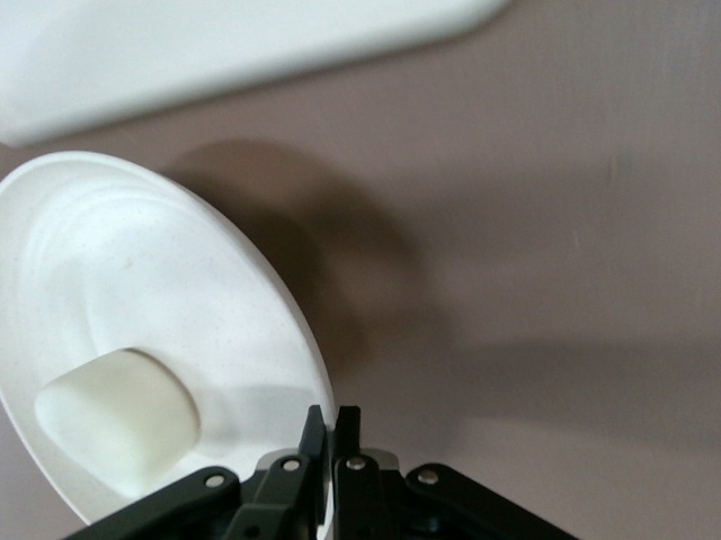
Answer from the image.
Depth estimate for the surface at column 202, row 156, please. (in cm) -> around 19.6 cm
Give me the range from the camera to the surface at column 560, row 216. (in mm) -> around 141 mm
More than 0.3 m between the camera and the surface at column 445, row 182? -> no
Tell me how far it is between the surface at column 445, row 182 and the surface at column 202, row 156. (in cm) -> around 11.2 cm
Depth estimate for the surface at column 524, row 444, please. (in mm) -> around 171 mm
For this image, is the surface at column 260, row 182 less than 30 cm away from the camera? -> yes
